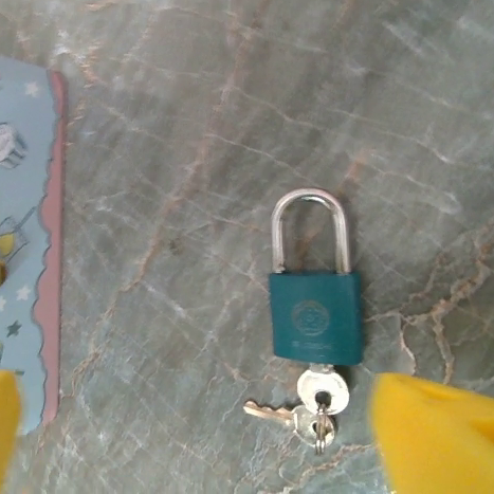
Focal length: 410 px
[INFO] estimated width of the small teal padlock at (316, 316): 2.4 centimeters
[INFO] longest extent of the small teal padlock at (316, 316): 4.9 centimeters
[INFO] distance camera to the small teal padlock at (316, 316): 11.3 centimeters
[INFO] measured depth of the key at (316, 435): 12.5 centimeters
